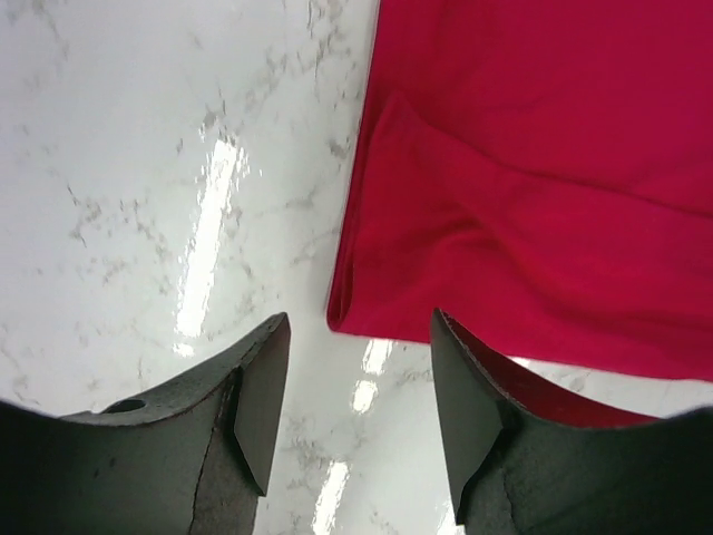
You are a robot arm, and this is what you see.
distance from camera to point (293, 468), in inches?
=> 12.0 inches
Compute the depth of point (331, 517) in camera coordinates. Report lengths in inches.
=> 12.7 inches
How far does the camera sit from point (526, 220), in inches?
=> 11.0 inches
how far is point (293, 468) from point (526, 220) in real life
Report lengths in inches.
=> 9.1 inches
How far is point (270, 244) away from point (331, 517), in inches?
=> 8.3 inches
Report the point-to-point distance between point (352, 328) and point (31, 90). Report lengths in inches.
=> 8.5 inches
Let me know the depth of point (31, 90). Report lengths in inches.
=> 8.7 inches
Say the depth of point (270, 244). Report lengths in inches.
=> 10.2 inches
